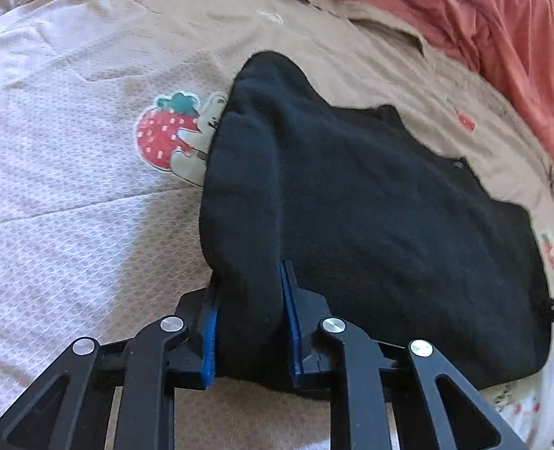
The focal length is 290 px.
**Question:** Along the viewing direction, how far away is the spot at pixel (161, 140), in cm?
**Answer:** 17.1 centimeters.

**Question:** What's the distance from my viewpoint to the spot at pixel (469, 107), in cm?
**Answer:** 39.9 centimeters.

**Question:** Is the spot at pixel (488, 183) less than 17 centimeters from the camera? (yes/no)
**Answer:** No.

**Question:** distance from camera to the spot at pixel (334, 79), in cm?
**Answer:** 26.8 centimeters.

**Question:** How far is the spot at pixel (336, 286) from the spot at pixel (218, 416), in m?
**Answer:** 0.086 meters.

